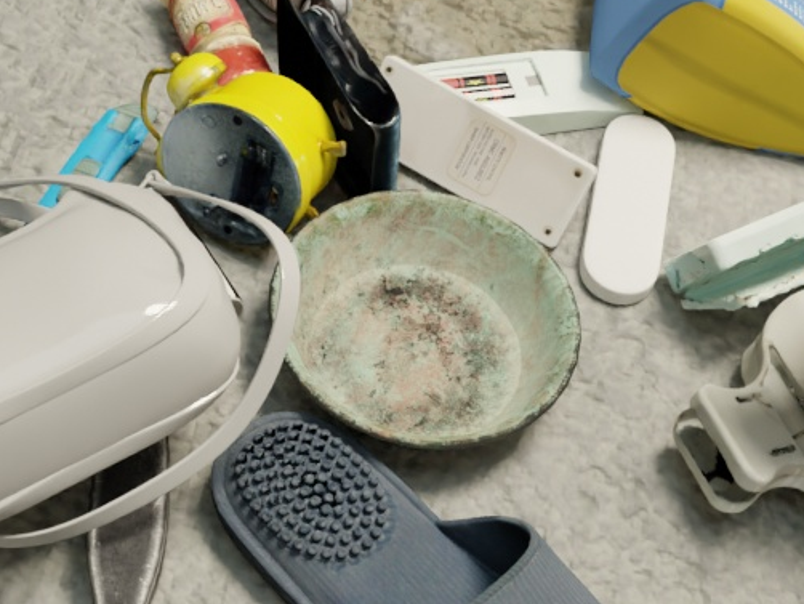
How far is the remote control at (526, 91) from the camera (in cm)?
86.6
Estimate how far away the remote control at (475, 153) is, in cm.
81.9
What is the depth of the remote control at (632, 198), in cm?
83.5
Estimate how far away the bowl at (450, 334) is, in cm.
74.7
